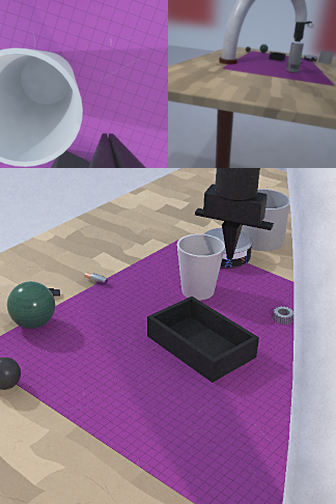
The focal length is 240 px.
Operator: Which of the spot at pixel 21,117 or the spot at pixel 83,88 is the shorter distance from the camera? Reply in plain English.
Robot: The nearer to the camera, of the spot at pixel 21,117 and the spot at pixel 83,88, is the spot at pixel 21,117.
Operator: Is the spot at pixel 128,95 nearer than 11 centimeters to the camera or not?
Robot: no
Operator: How far is the cup @ 21,106 from me, looking through this camera? Reply in plain English.
Robot: The depth of the cup @ 21,106 is 19.9 centimeters.
